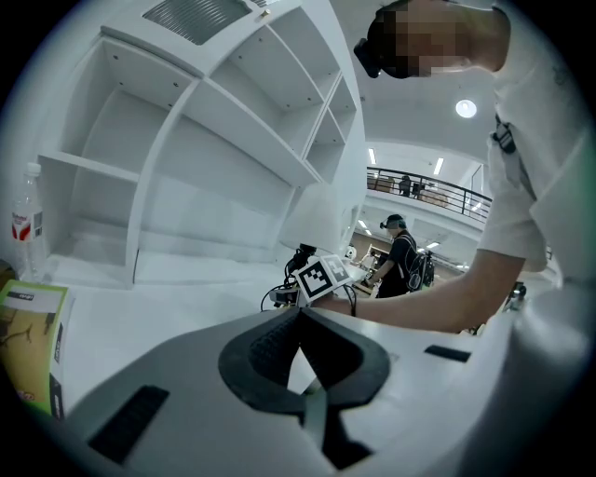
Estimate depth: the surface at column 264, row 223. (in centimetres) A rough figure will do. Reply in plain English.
Its depth is about 80cm.
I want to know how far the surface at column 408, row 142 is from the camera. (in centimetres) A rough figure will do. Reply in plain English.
Maybe 355cm.
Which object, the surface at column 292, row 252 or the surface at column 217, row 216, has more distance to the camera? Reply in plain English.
The surface at column 292, row 252, it's more distant.
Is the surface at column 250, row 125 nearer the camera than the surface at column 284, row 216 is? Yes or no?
Yes.
